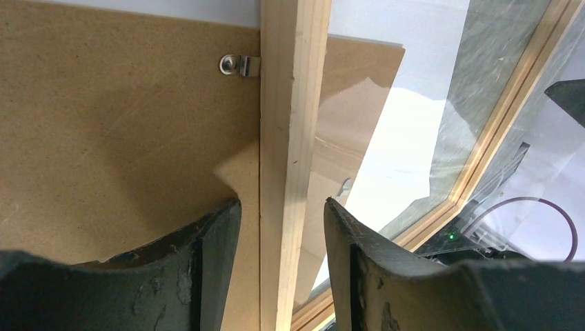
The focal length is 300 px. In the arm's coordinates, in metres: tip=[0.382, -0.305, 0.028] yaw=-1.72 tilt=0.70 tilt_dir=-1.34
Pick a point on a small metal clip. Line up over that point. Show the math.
Small metal clip: at (242, 65)
Spot straight below the gripper: (279, 202)
Error right in the image ≈ -0.007 m
Error up in the image ≈ 0.067 m
Image right, in the arm's axes = (cos(yaw), sin(yaw)) = (cos(-1.72), sin(-1.72)) = (-0.149, -0.989)
Image up, in the arm's axes = (-sin(yaw), cos(yaw)) = (0.989, -0.149)
Move = error right × image right + error up × image up = -0.007 × (-0.149, -0.989) + 0.067 × (0.989, -0.149) = (0.067, -0.003) m
New position = tip + move = (0.382, -0.305) + (0.067, -0.003) = (0.449, -0.308) m
Distance to move = √(0.067² + (-0.003)²) = 0.067 m
Lined up already (within 0.02 m)? 0.067 ≥ 0.02, so no
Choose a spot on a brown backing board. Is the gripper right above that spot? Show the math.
Brown backing board: at (130, 127)
Spot straight below the gripper: (279, 202)
Error right in the image ≈ -0.051 m
Error up in the image ≈ 0.054 m
Image right, in the arm's axes = (cos(yaw), sin(yaw)) = (cos(-1.72), sin(-1.72)) = (-0.149, -0.989)
Image up, in the arm's axes = (-sin(yaw), cos(yaw)) = (0.989, -0.149)
Move = error right × image right + error up × image up = -0.051 × (-0.149, -0.989) + 0.054 × (0.989, -0.149) = (0.061, 0.042) m
New position = tip + move = (0.382, -0.305) + (0.061, 0.042) = (0.443, -0.263) m
Distance to move = √(0.061² + 0.042²) = 0.074 m
Lined up (within 0.02 m)? 0.074 ≥ 0.02, so no
